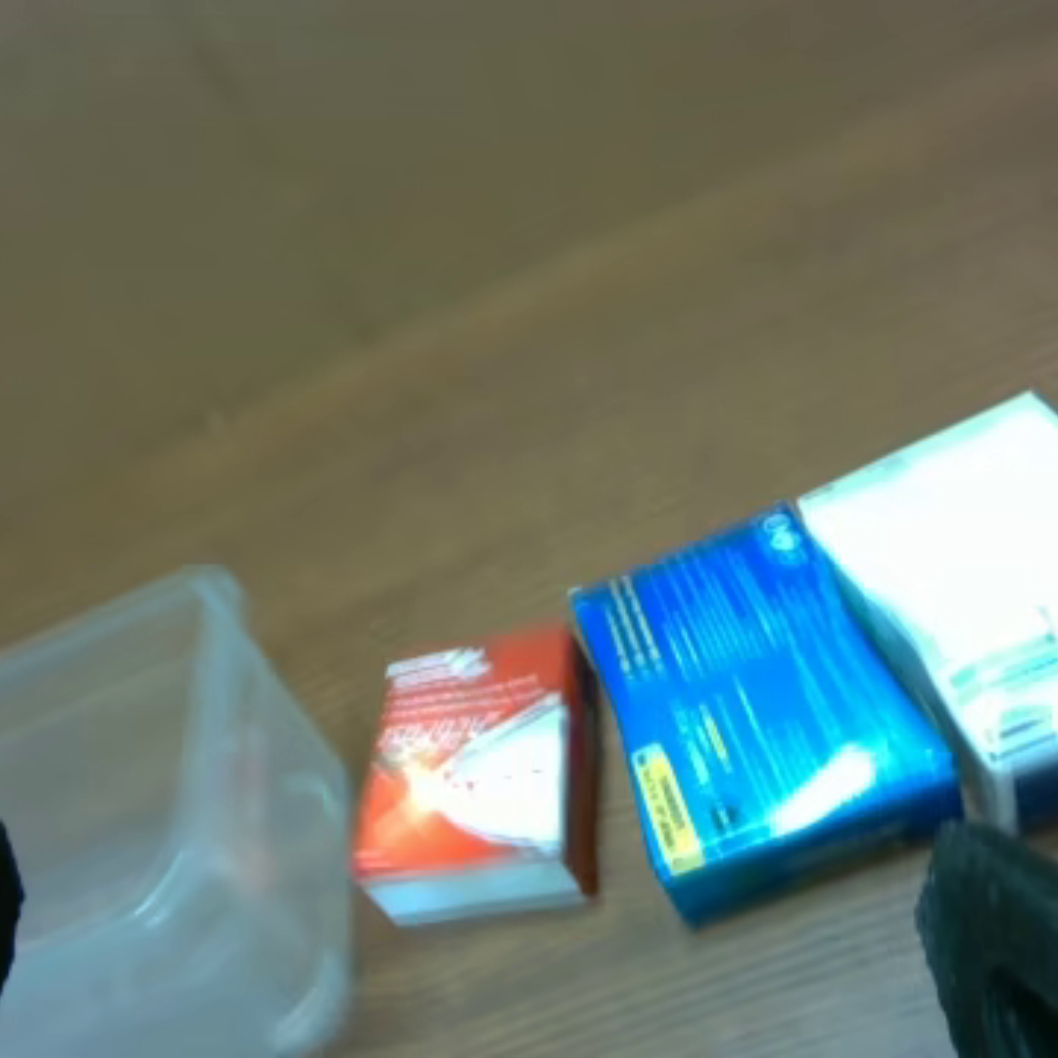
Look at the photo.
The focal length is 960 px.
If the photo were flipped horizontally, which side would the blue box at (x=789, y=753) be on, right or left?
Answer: Left.
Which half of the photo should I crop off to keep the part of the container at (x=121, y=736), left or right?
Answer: Right.
